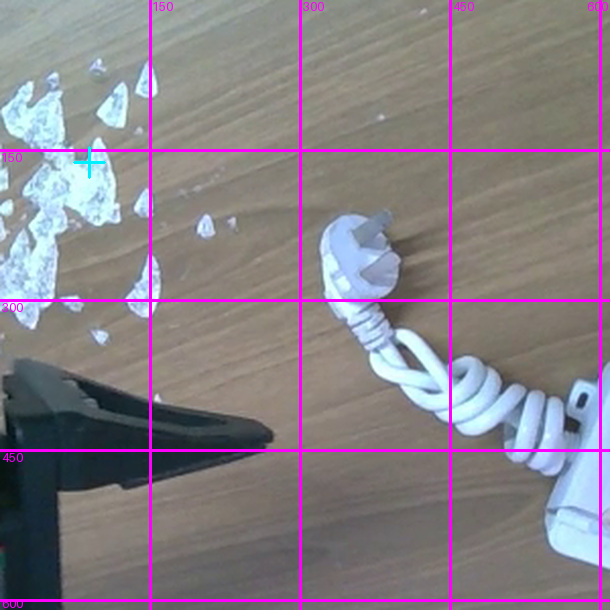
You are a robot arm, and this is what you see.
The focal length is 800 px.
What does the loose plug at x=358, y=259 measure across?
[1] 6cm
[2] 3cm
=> 2
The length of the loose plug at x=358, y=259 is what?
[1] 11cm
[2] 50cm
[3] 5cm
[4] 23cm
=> 3
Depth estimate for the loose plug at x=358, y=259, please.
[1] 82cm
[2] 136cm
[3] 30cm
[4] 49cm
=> 3
